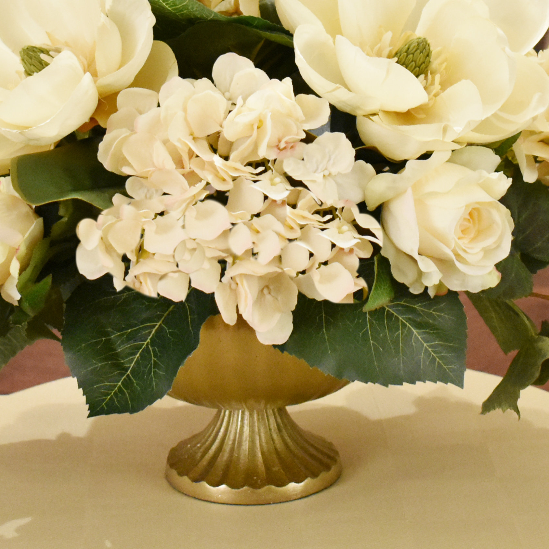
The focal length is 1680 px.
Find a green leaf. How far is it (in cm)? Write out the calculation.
Location: (384, 338)
Endpoints: (279, 346), (464, 342)
Size in the image = sqrt((464 - 279)^2 + (346 - 342)^2) = 185 px
Physical size: about 11.6 cm
Distance from the camera = focal length * physical size / size in the image = 1680 * 11.6 / 185 = 105.3 cm
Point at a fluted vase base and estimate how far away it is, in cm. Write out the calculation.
Location: (253, 459)
Endpoints: (168, 461), (339, 457)
Size in the image = sqrt((339 - 168)^2 + (461 - 457)^2) = 171 px
Physical size: about 12.4 cm
Distance from the camera = focal length * physical size / size in the image = 1680 * 12.4 / 171 = 121.8 cm
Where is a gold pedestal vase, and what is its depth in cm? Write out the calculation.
Location: (249, 422)
Endpoints: (217, 315), (271, 502)
Size in the image = sqrt((271 - 217)^2 + (502 - 315)^2) = 195 px
Physical size: about 14.0 cm
Distance from the camera = focal length * physical size / size in the image = 1680 * 14.0 / 195 = 120.6 cm
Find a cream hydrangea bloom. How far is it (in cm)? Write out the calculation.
Location: (231, 200)
Endpoints: (99, 155), (377, 242)
Size in the image = sqrt((377 - 99)^2 + (242 - 155)^2) = 291 px
Physical size: about 17.7 cm
Distance from the camera = focal length * physical size / size in the image = 1680 * 17.7 / 291 = 102.2 cm
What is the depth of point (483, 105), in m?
1.032
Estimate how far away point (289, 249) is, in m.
1.013
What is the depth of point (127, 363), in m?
1.052
